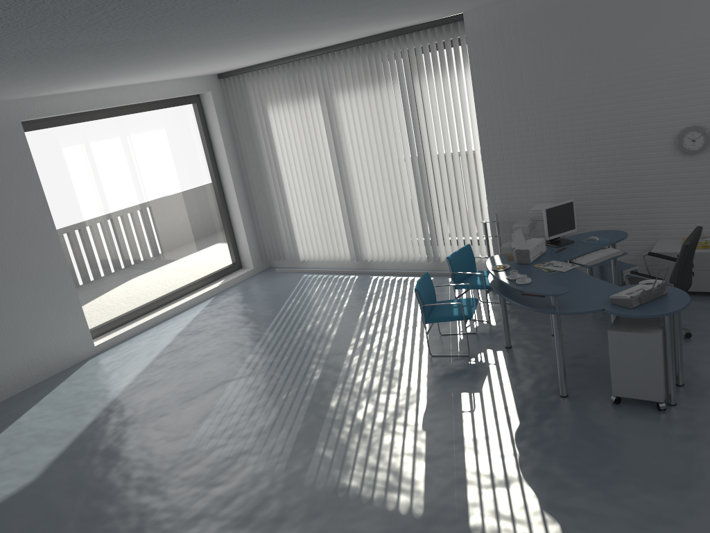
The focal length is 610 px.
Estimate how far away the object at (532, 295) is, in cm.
499.7
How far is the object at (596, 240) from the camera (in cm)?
606.5
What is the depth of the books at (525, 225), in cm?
719.2
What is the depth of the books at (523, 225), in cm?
719.5
